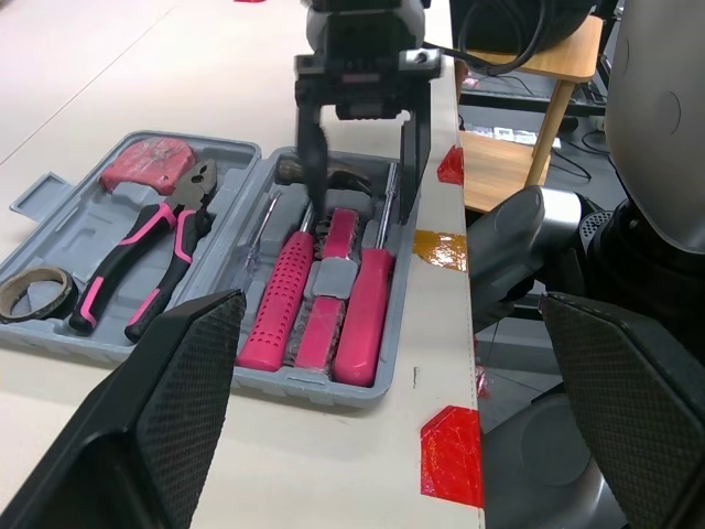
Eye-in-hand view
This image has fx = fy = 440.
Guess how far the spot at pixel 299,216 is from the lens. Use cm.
The depth is 30.7 centimetres.

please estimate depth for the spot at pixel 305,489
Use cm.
I'd say 20.4 centimetres.

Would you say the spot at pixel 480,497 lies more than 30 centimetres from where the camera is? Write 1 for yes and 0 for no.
0

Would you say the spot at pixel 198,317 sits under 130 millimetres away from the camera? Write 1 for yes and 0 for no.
1

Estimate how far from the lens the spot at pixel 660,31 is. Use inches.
8.2 inches.

